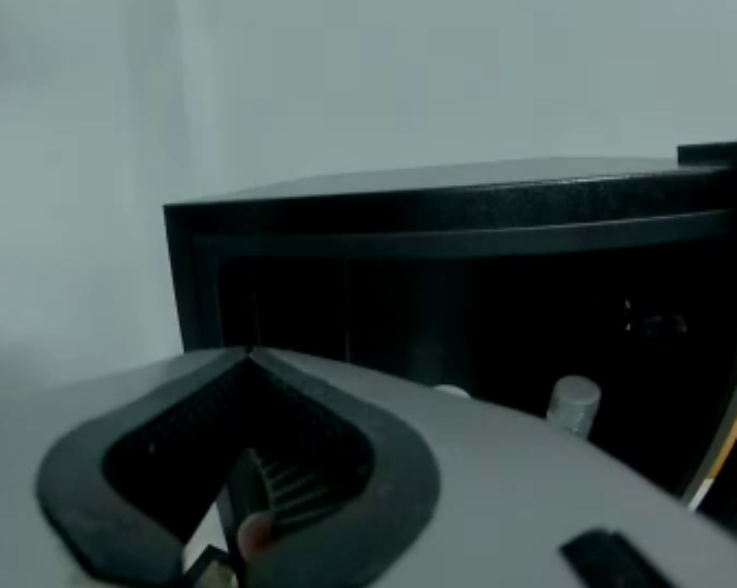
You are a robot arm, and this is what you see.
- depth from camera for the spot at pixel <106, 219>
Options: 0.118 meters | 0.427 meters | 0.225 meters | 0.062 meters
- 0.427 meters
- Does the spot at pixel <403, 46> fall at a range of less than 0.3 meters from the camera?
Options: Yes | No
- No
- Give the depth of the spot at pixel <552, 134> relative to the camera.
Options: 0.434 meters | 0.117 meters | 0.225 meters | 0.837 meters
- 0.434 meters
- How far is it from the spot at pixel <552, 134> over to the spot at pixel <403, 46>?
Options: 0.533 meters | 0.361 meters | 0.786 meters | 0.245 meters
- 0.245 meters
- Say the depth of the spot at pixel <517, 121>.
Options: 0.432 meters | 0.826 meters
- 0.432 meters
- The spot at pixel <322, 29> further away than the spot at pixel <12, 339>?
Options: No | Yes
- Yes
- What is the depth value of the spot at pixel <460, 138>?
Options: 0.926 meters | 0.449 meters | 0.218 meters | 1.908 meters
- 0.449 meters
